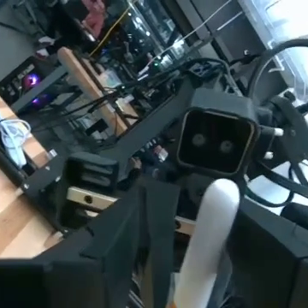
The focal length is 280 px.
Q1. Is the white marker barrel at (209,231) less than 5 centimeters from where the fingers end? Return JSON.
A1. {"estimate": true}

